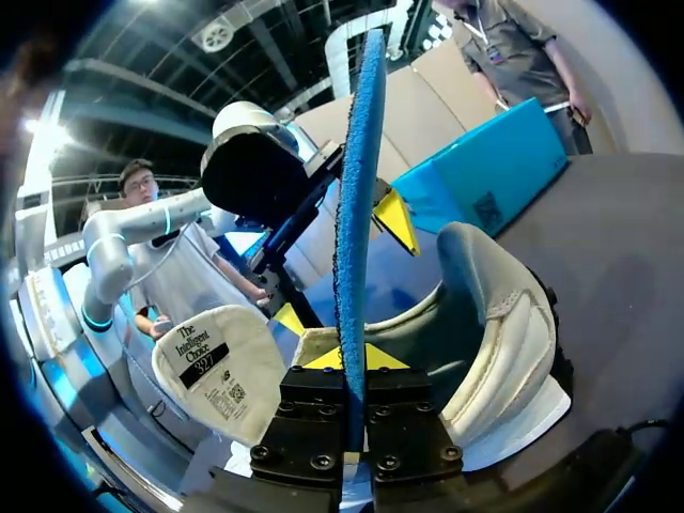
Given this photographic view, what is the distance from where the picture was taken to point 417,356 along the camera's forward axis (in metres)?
0.120

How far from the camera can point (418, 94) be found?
1.793 m

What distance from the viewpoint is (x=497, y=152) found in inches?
10.02

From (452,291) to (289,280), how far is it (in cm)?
12.5

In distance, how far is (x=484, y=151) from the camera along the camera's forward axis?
0.833 ft

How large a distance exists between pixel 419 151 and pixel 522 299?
89.18 inches

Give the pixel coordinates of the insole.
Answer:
[358,160]

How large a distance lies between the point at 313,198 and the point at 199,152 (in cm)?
639.2

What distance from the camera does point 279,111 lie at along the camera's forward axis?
14.442 feet

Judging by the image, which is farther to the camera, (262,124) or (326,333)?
(262,124)

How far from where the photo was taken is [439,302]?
0.109 m

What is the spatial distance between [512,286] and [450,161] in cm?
23.6

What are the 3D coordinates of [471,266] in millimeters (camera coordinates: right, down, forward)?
(47, 2, 84)

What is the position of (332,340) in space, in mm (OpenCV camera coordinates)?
(-13, 41, 115)

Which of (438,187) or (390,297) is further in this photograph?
(390,297)

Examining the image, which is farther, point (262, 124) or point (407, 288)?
point (407, 288)

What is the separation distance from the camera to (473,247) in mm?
84

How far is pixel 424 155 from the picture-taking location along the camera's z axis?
197.9 cm
